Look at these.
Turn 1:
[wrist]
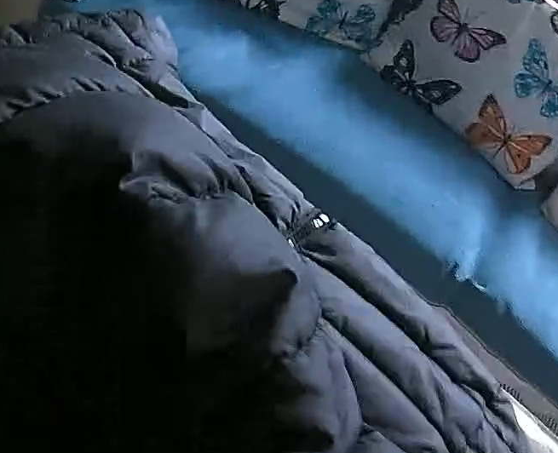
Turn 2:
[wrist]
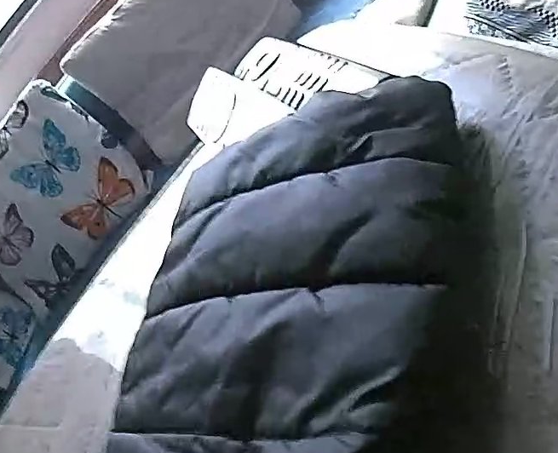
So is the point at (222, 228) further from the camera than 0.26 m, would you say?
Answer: No
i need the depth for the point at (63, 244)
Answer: The point at (63, 244) appears at a camera distance of 1.54 m.
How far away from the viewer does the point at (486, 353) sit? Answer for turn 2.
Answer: The point at (486, 353) sits 0.13 m from the camera.
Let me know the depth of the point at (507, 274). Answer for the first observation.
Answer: The distance from the camera to the point at (507, 274) is 1.11 m.
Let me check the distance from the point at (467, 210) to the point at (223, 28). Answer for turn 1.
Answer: Taking depth into account, the point at (467, 210) and the point at (223, 28) are 0.79 m apart.
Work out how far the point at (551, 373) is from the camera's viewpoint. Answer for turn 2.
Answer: The camera sees the point at (551, 373) at a depth of 0.11 m.
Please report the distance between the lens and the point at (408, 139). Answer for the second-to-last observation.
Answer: By my estimate, the point at (408, 139) is 1.32 m from the camera.
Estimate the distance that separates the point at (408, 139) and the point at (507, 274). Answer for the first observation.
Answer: From the point at (408, 139) to the point at (507, 274) it is 0.42 m.
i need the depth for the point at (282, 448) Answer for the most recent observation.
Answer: The camera sees the point at (282, 448) at a depth of 0.11 m.
